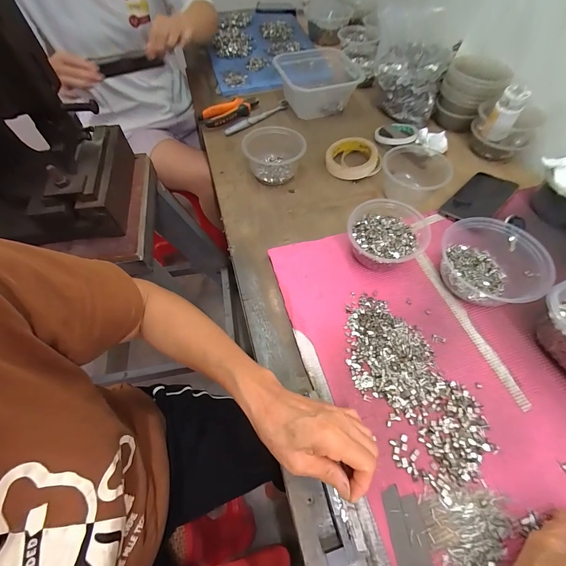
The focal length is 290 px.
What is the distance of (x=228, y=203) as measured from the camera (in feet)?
1.74

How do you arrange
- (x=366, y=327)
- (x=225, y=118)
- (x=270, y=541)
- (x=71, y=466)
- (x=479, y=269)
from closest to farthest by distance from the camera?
(x=71, y=466)
(x=366, y=327)
(x=479, y=269)
(x=225, y=118)
(x=270, y=541)

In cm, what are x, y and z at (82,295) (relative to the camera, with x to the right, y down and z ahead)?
(-18.9, 1.1, 27.2)

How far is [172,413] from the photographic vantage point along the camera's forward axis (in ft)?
1.73

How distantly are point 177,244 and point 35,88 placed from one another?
581 mm

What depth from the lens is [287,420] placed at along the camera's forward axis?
26.6cm

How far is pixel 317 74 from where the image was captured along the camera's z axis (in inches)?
28.49

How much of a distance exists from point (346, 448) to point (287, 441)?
0.173ft

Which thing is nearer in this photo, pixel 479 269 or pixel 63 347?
pixel 63 347

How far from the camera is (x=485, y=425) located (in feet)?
1.08

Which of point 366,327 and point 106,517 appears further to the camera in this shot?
point 366,327

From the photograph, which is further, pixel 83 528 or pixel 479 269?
pixel 479 269

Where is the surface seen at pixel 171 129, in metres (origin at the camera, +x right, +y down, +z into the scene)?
(-0.341, -0.468, 0.883)

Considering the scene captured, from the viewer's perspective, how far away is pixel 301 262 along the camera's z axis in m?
0.45

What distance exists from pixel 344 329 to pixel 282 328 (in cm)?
8.5

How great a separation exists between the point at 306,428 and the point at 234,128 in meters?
0.62

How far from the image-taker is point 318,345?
38.5 centimetres

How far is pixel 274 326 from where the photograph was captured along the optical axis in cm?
41.0

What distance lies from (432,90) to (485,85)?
10.1 centimetres

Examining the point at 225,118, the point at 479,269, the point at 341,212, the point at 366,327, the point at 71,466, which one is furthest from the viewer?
the point at 225,118

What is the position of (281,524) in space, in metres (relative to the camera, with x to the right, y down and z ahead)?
(-0.005, 0.701, 0.838)

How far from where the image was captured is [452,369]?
36.5 cm

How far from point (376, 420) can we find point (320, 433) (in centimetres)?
11.5
